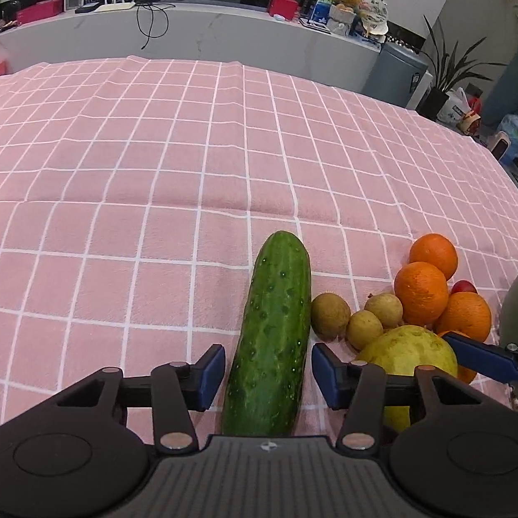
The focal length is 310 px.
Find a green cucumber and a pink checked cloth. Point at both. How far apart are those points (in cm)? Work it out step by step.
Green cucumber: at (273, 332), depth: about 15.0 cm
Pink checked cloth: at (142, 187), depth: about 22.9 cm
Difference in the image plane: about 14.5 cm
Depth difference = 22.9 - 15.0 = 7.9 cm
Distance = sqrt(difference in the image plane^2 + depth difference^2) = sqrt(14.5^2 + 7.9^2) = 16.5 cm
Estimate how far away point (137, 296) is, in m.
0.18
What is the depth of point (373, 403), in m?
0.07
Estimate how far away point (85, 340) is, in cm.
16.0
